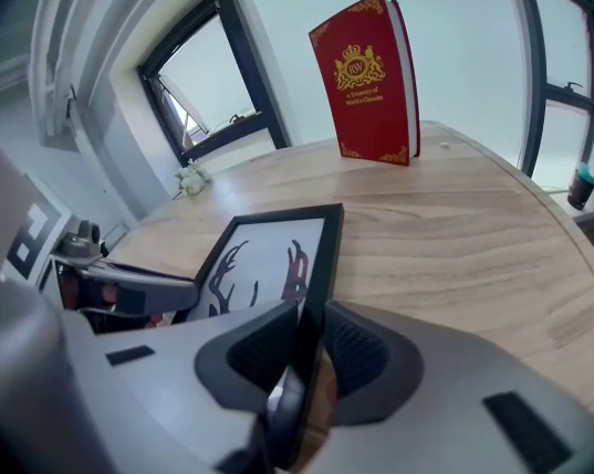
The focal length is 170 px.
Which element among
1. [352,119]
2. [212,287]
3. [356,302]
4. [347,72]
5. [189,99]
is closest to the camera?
[356,302]

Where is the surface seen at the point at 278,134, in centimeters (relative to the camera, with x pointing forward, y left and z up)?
(84.4, 11.6, 58.5)

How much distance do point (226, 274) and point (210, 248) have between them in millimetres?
121

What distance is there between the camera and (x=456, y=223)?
0.125 meters

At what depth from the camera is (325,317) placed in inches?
4.12

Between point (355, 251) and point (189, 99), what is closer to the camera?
point (355, 251)

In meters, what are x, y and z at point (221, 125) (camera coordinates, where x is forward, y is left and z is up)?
(1.151, 0.648, 0.914)

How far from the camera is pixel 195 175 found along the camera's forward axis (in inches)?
22.63

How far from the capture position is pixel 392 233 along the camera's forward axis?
0.498ft

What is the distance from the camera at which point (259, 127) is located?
868mm

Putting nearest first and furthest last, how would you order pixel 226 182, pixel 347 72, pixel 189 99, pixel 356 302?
pixel 356 302 < pixel 347 72 < pixel 226 182 < pixel 189 99

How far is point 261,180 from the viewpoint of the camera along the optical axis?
0.409 m

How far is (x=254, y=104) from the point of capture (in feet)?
2.439

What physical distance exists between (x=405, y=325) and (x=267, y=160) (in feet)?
2.001

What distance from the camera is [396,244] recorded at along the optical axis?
14.2 centimetres

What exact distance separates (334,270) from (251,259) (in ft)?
0.253

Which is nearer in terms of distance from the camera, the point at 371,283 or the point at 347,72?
the point at 371,283

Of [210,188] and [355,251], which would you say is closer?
[355,251]

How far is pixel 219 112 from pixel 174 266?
1.369m

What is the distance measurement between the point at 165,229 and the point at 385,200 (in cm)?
55.8

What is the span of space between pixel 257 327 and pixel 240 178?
518 millimetres

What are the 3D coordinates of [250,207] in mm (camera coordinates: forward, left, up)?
(311, 90, 56)

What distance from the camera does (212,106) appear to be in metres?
1.015
